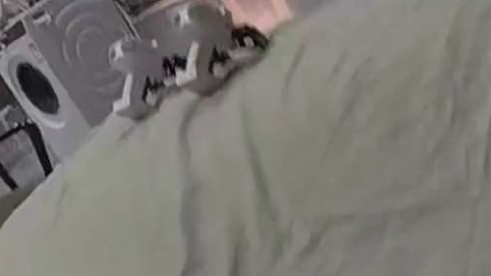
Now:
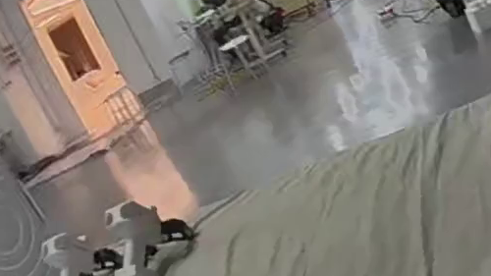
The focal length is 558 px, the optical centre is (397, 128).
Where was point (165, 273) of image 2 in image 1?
[229, 80]
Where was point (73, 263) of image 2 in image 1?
[139, 68]
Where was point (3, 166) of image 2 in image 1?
out of view
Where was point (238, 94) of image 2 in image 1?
out of view
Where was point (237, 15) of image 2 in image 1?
out of view
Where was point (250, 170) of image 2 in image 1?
[355, 4]
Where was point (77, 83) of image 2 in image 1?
out of view
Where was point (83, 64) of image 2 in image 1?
out of view
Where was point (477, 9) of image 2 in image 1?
out of view
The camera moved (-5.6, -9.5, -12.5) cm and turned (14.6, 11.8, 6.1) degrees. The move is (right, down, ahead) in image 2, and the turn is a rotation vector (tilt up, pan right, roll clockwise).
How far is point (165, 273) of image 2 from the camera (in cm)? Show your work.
Same point in image 1: (229, 80)
Lens distortion: too large to triangulate
Depth by eye ≈ 113.4 cm
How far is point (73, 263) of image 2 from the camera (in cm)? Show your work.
Same point in image 1: (139, 68)
Lens distortion: too large to triangulate
Depth by eye ≈ 119.4 cm
